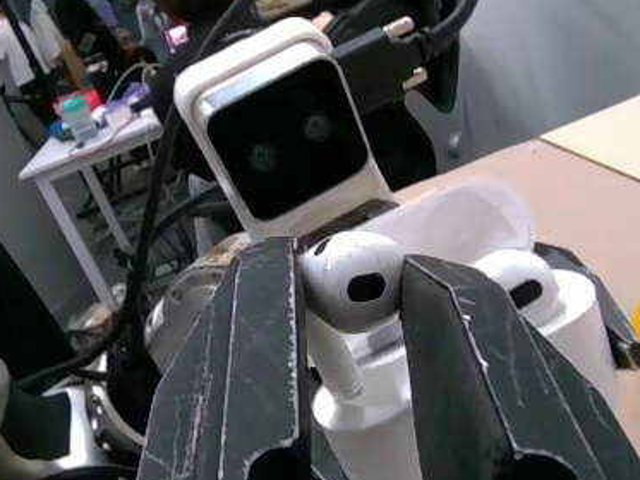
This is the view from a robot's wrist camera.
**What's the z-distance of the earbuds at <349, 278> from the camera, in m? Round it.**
0.09 metres

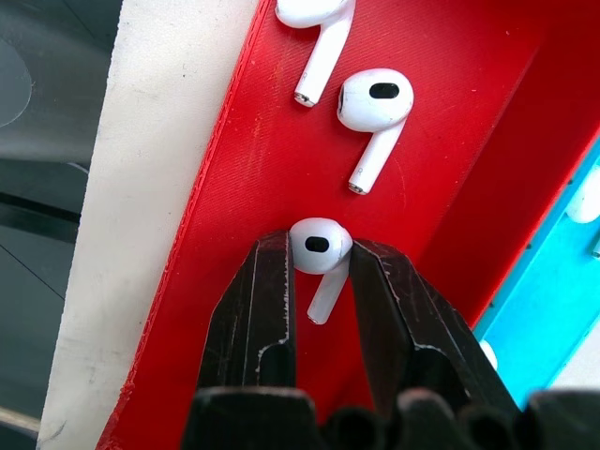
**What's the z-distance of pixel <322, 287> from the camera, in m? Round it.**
0.11 metres

